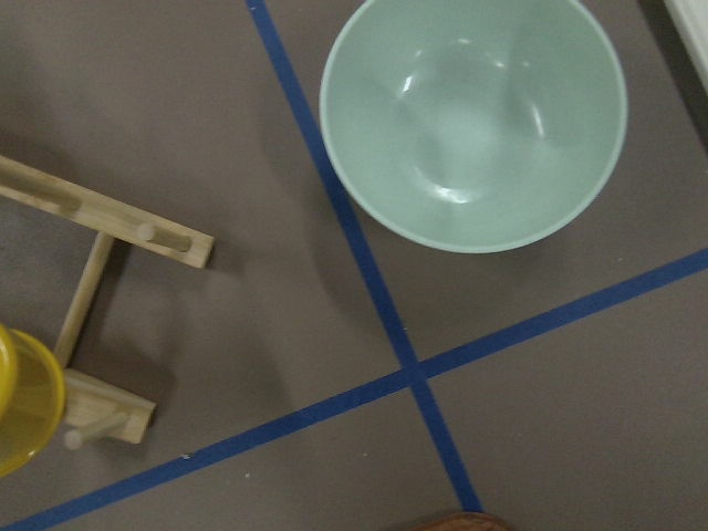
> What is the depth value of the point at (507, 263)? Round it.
28 cm.
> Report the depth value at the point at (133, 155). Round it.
30 cm.
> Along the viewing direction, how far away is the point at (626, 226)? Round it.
27 cm.
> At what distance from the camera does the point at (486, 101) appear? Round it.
28 cm.
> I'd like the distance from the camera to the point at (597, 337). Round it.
27 cm.
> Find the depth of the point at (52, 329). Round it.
30 cm.
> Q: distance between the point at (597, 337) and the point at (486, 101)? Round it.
14 cm.
